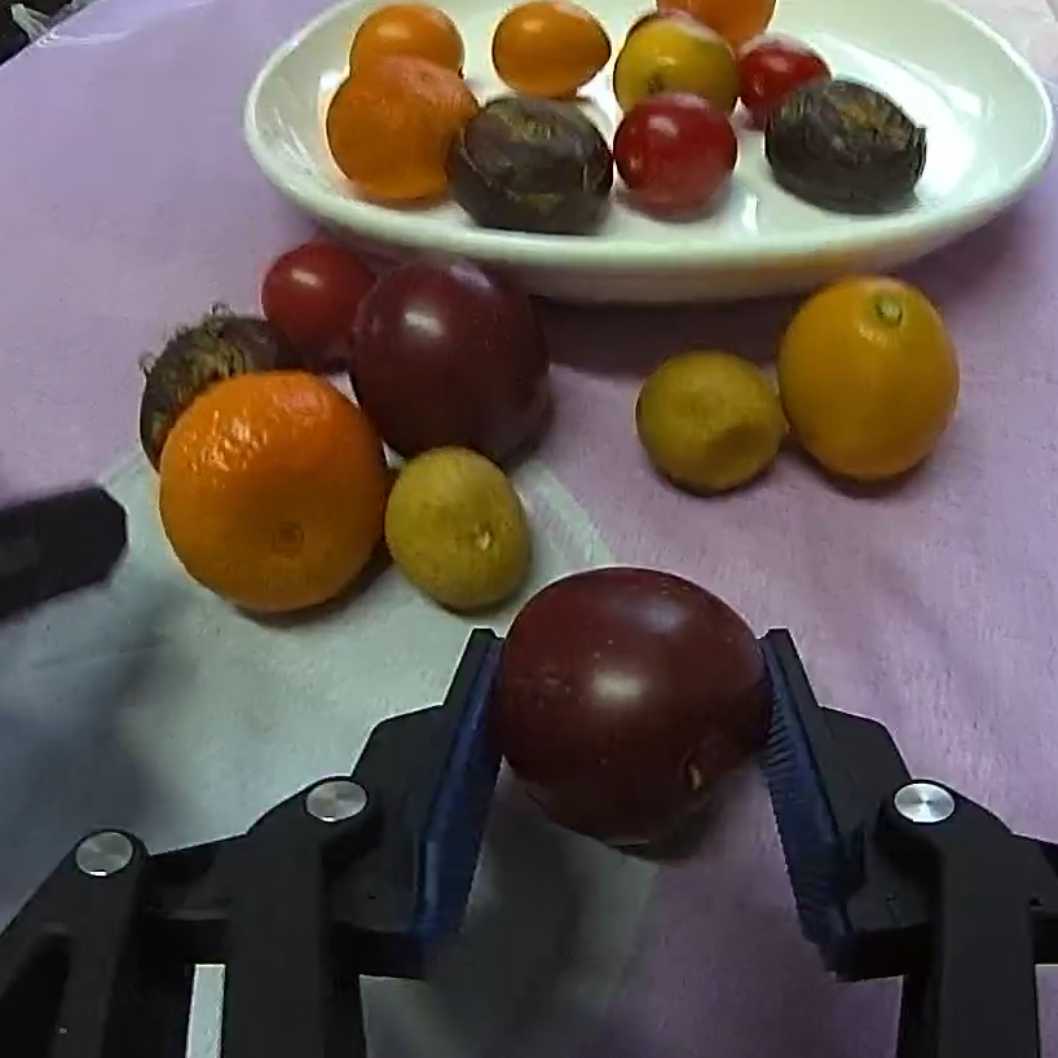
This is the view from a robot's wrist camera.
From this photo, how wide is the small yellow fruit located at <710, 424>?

27 mm

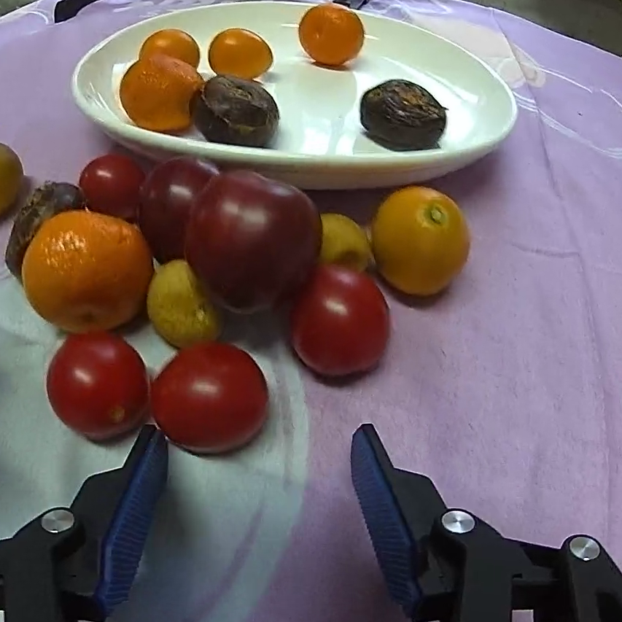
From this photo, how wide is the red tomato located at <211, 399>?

30 mm

